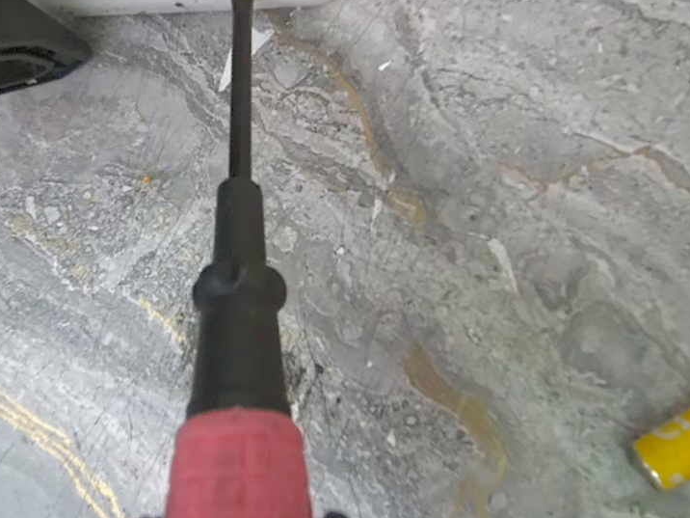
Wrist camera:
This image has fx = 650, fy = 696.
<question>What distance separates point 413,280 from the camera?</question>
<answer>about 16.6 cm</answer>
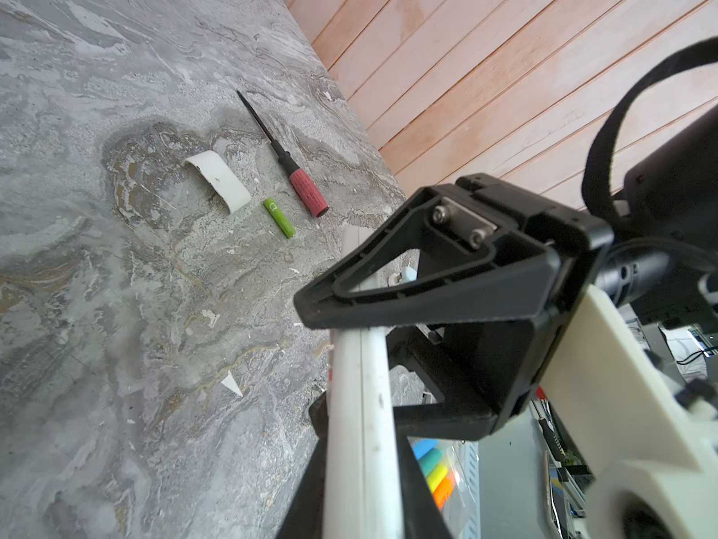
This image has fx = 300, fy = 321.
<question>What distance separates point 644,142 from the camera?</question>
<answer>about 56.9 cm</answer>
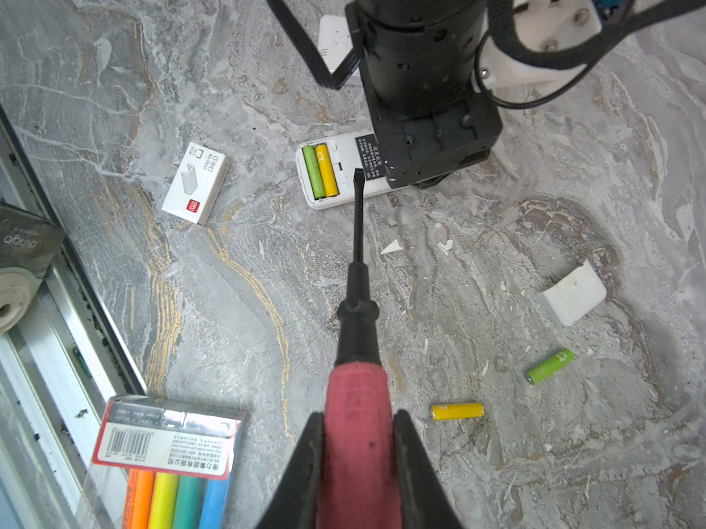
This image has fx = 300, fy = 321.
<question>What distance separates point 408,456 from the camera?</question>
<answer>about 7.3 cm</answer>
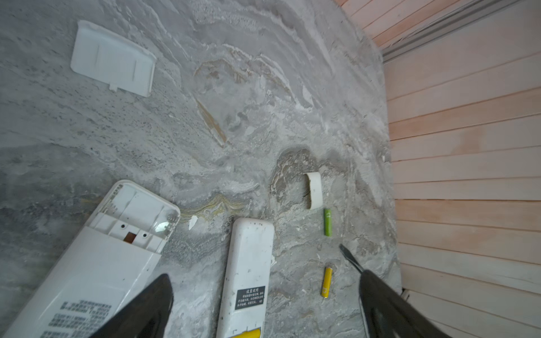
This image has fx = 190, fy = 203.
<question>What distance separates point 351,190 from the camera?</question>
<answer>about 39.8 cm</answer>
